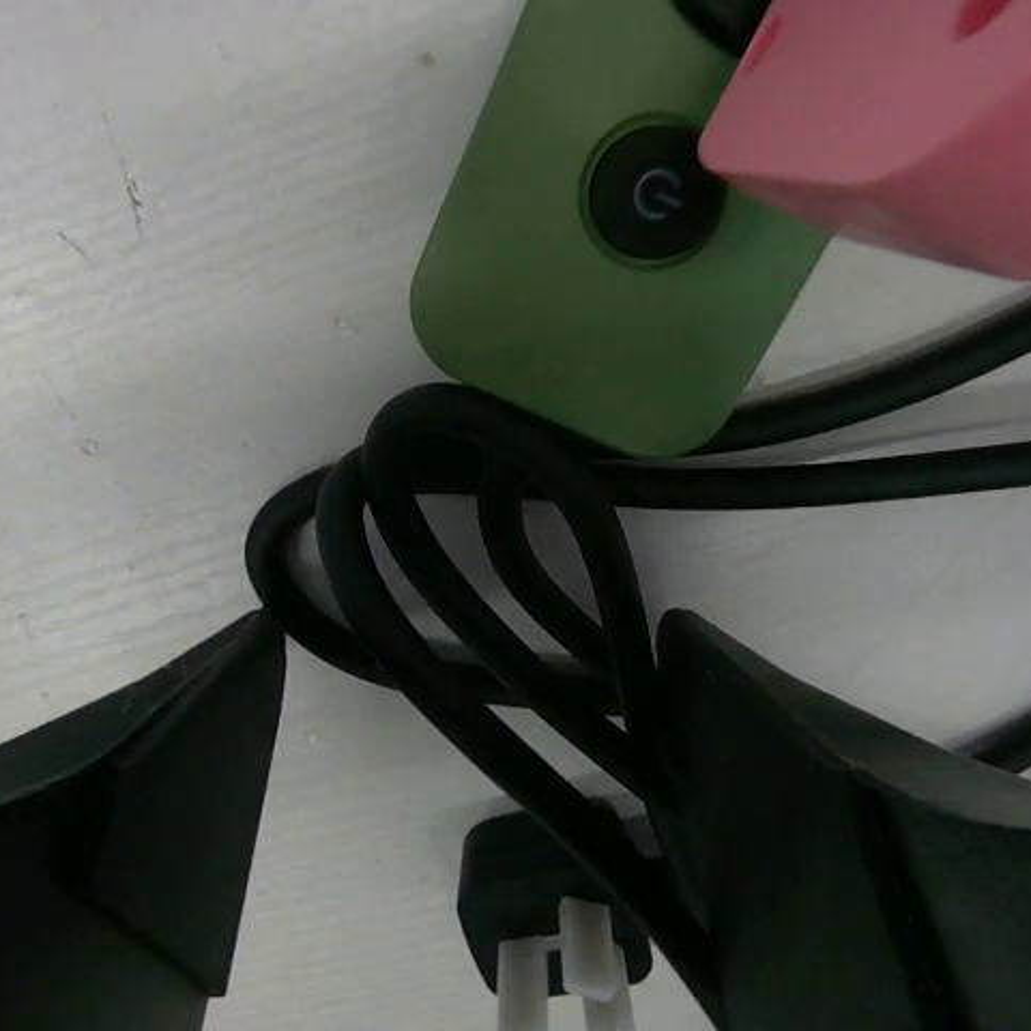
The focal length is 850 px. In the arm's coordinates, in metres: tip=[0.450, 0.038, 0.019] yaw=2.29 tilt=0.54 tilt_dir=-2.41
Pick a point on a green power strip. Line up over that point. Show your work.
Green power strip: pixel (602, 288)
Going straight down, the gripper lands at: (471, 630)
Error right in the image ≈ 0.018 m
Error up in the image ≈ 0.059 m
Image right, in the arm's axes = (cos(yaw), sin(yaw)) = (cos(2.29), sin(2.29)) = (-0.659, 0.752)
Image up, in the arm's axes = (-sin(yaw), cos(yaw)) = (-0.752, -0.659)
Move = error right * image right + error up * image up = 0.018 * (-0.659, 0.752) + 0.059 * (-0.752, -0.659) = (-0.056, -0.025) m
Target = tip + move = (0.450, 0.038) + (-0.056, -0.025) = (0.394, 0.013) m
Length of the move = sqrt((-0.056)^2 + (-0.025)^2) = 0.061 m
Lined up already (within 0.02 m)? 0.061 >= 0.02, so no
